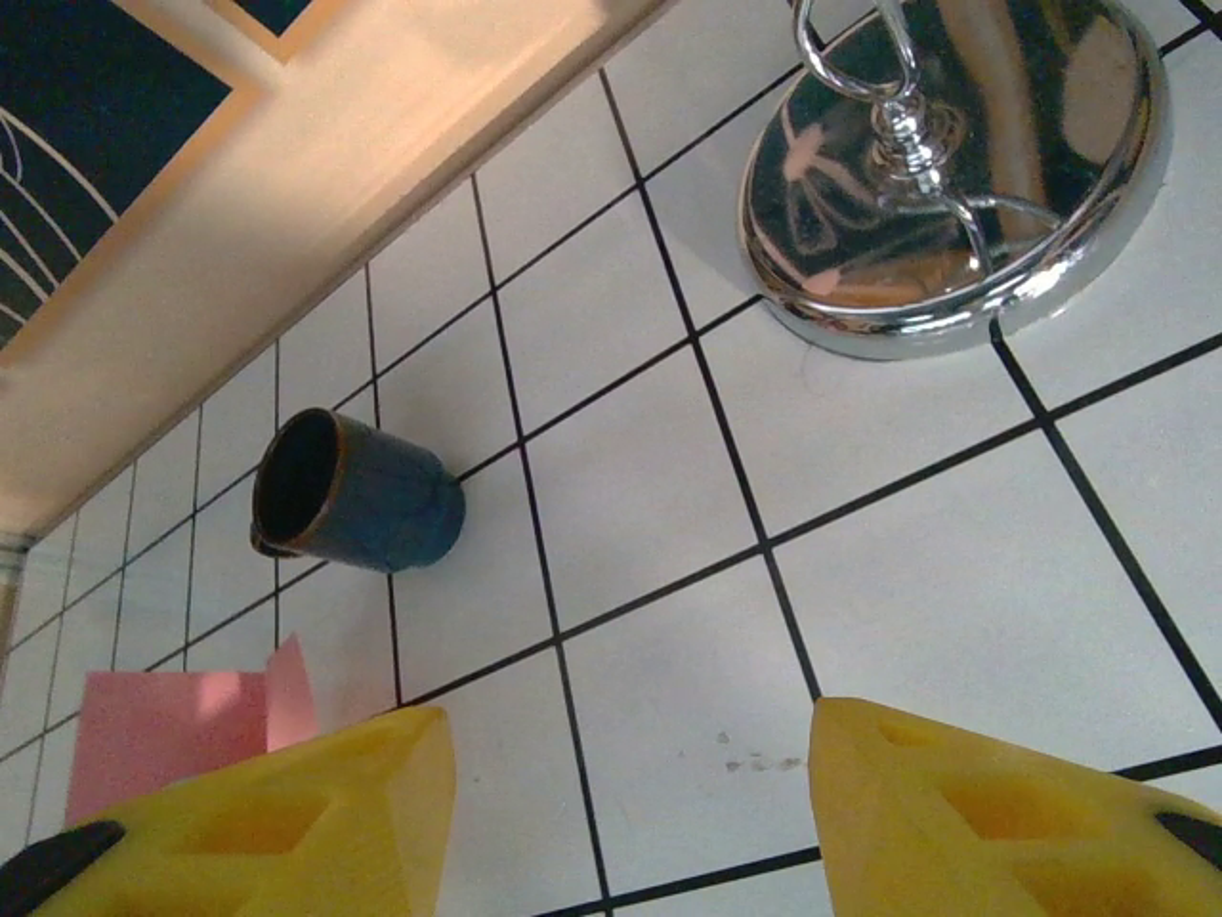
The mug located at 354,495 measures 6.0 cm across.
The true length of the mug located at 354,495, not its pixel size, is 9.5 cm.
